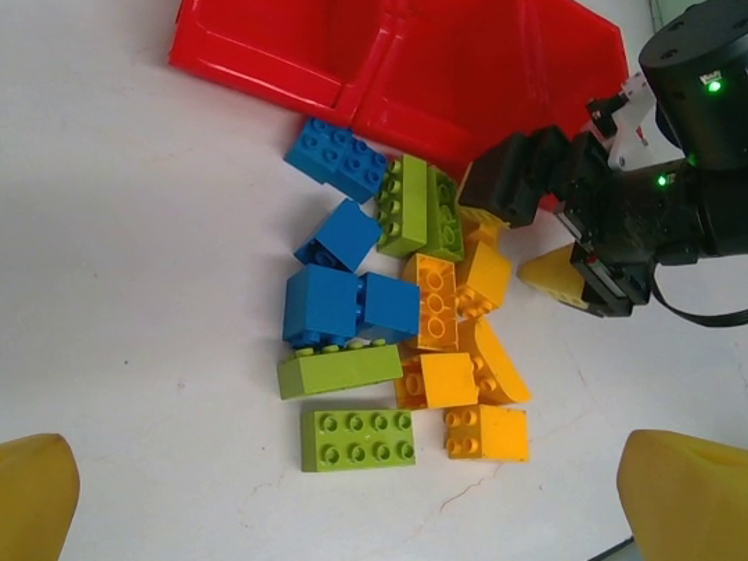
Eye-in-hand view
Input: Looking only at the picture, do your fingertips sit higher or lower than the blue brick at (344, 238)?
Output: Lower.
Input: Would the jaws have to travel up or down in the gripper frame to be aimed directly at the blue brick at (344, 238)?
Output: Down.
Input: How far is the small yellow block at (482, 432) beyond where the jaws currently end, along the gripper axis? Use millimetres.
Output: 180 millimetres.
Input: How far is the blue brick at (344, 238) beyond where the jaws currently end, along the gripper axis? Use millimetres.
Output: 227 millimetres.
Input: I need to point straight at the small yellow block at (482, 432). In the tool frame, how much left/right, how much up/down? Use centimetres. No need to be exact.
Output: Right by 8 centimetres, then down by 16 centimetres.
